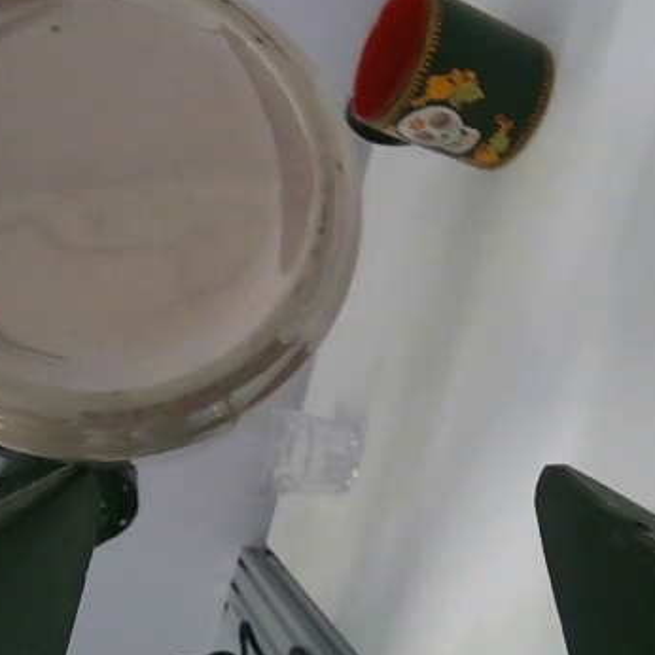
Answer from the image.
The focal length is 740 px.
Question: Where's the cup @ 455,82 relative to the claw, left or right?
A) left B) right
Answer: B

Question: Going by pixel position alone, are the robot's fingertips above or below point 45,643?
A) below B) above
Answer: B

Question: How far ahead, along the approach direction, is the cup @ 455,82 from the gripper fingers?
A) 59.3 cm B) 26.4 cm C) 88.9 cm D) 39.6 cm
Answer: D

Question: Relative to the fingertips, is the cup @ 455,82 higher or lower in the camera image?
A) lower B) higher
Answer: B

